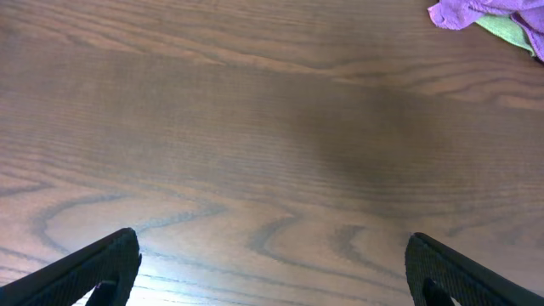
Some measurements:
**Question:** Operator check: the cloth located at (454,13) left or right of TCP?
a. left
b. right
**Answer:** b

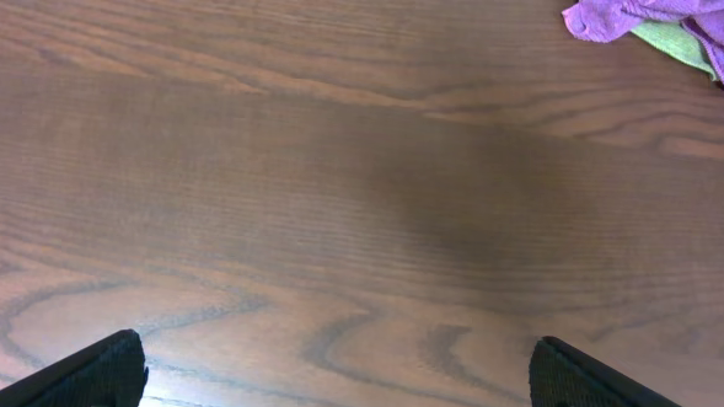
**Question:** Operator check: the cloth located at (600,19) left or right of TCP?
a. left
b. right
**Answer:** b

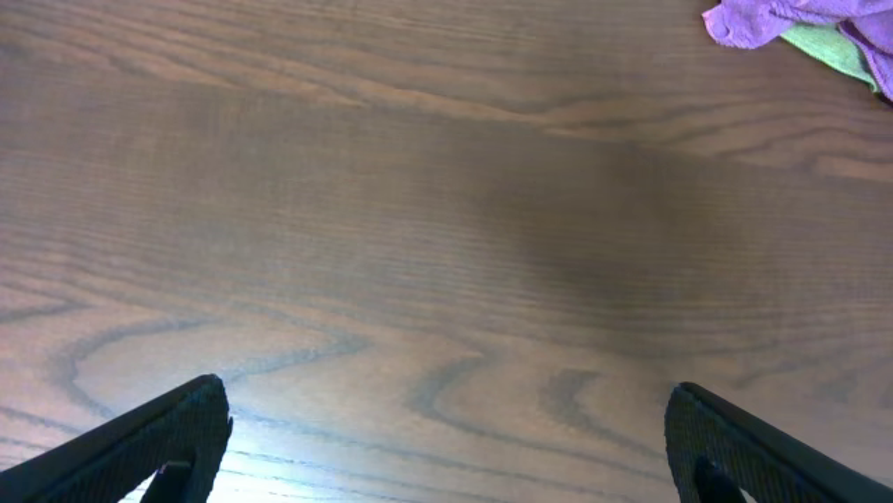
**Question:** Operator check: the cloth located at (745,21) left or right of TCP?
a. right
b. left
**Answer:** a

